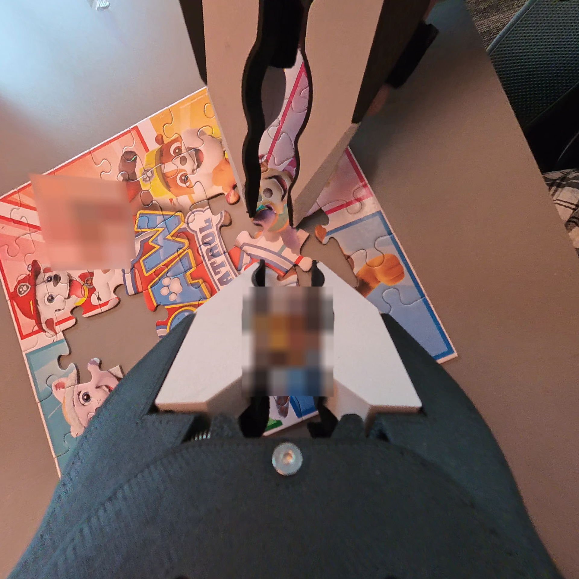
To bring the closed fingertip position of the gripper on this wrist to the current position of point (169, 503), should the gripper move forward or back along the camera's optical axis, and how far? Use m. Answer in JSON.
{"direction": "back", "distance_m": 0.108}

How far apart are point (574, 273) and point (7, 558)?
395 mm

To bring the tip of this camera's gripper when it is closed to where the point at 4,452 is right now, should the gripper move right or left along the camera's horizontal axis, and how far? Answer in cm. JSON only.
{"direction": "left", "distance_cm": 19.7}

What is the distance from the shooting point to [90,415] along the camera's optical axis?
16.3 centimetres

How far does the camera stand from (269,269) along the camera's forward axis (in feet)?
0.518

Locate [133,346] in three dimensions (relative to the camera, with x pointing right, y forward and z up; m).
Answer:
(-0.106, 0.165, -0.039)

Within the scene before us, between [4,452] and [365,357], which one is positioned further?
[4,452]

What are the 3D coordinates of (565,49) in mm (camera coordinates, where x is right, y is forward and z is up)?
(262, 231, 229)

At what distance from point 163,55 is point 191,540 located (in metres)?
0.267

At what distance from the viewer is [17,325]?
6.89 inches

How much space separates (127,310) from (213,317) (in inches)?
4.44

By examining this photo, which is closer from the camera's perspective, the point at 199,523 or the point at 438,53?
the point at 199,523

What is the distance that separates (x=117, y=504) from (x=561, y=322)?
8.10 inches

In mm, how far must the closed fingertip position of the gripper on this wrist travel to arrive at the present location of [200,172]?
92

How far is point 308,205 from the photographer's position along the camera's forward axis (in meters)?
0.139

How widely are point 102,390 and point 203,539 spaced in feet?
0.554

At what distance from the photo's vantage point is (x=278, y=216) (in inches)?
6.30

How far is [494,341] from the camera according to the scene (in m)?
0.139

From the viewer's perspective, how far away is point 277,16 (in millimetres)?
97

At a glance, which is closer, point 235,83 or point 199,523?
point 199,523

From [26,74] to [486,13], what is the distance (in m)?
1.375

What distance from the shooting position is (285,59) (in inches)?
4.69

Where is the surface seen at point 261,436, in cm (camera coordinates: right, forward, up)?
(-1.7, 14.9, -9.0)

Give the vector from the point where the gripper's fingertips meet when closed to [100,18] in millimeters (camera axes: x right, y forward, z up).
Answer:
(-147, 37, 195)

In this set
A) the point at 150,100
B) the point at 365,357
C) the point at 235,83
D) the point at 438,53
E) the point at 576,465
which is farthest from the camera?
the point at 150,100

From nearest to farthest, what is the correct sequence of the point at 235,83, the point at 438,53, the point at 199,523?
the point at 199,523, the point at 235,83, the point at 438,53

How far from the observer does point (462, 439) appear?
0.056 m
